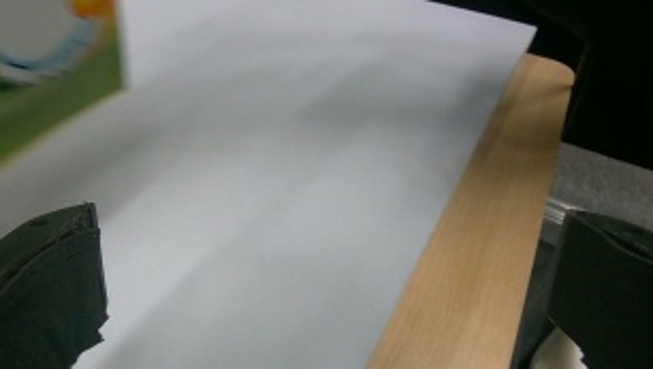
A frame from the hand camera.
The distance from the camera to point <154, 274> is 20.3 cm.
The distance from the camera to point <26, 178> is 23.9 cm.
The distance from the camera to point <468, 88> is 38.1 cm.
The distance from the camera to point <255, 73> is 35.9 cm.
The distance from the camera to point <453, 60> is 41.8 cm.
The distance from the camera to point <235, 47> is 39.0 cm.
